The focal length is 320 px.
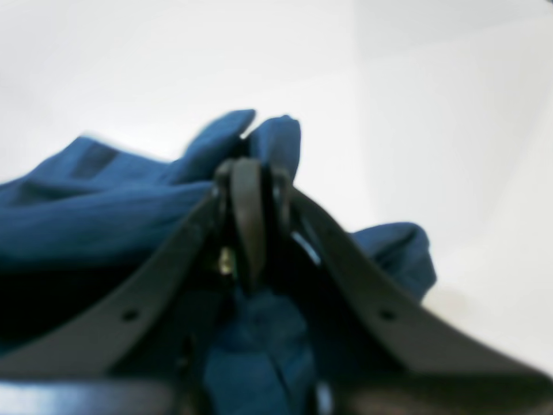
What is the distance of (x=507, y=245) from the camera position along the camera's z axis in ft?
0.59

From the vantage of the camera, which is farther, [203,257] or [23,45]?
[23,45]

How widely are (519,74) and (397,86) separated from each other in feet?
0.30

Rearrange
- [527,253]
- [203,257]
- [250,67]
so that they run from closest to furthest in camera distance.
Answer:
1. [203,257]
2. [527,253]
3. [250,67]

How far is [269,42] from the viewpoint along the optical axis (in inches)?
10.32

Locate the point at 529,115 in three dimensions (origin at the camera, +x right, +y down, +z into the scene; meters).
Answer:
(0.171, -0.062, 0.220)

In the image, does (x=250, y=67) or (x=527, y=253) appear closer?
(x=527, y=253)

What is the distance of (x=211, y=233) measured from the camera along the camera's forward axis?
0.09m

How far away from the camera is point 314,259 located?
0.257 feet

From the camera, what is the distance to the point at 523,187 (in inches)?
7.69

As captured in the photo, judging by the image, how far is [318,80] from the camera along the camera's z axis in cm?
24.0

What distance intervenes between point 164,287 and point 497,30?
1.067 ft

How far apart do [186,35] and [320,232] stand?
26.0 centimetres

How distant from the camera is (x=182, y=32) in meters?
0.27

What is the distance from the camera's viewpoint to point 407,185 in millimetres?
198

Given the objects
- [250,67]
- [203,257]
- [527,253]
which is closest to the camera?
[203,257]

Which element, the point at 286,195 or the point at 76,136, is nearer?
the point at 286,195

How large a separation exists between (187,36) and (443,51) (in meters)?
0.21

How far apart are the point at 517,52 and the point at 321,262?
0.921ft

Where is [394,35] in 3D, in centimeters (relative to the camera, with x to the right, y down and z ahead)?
(9.6, -14.0, 26.2)

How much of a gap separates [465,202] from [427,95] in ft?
0.28

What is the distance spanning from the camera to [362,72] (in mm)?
243

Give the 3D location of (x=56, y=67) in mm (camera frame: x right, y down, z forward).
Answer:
(-186, -119, 258)
